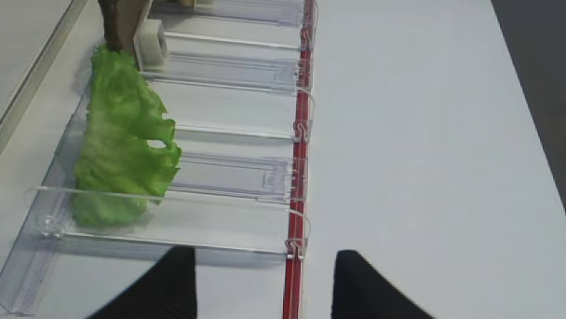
Input: What's the planar correction from the current tool axis to the red strip at pixel 291,299? Reply in plain English.
Output: Depth aside, aligning with the red strip at pixel 291,299 needs a move of 15mm right and 112mm down.
Input: distance gripper fingertips→the lettuce at pixel 117,161? Reply in plain English.
Output: The distance separating the lettuce at pixel 117,161 from the fingertips is 199mm.
Input: How far forward must the end effector still travel before its fingertips come level with the red strip at pixel 291,299? Reply in plain English.
Output: The fingertips would come level with the red strip at pixel 291,299 after a forward move of 139mm.
